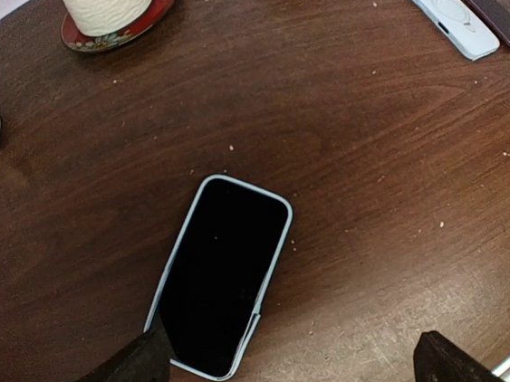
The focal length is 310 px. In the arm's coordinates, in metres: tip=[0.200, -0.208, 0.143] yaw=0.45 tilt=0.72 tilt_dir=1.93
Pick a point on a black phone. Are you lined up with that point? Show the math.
Black phone: pixel (220, 266)
Where the gripper would land, going straight down: (280, 314)
Error right in the image ≈ -0.045 m
Error up in the image ≈ 0.036 m
Image right, in the arm's axes = (cos(yaw), sin(yaw)) = (cos(0.45), sin(0.45)) = (0.900, 0.435)
Image up, in the arm's axes = (-sin(yaw), cos(yaw)) = (-0.435, 0.900)
Move = error right · image right + error up · image up = -0.045 · (0.900, 0.435) + 0.036 · (-0.435, 0.900) = (-0.056, 0.013) m
Target = tip + move = (0.200, -0.208) + (-0.056, 0.013) = (0.144, -0.195) m
Distance to move = √((-0.056)² + 0.013²) = 0.057 m
Lined up (within 0.02 m)? 0.057 ≥ 0.02, so no
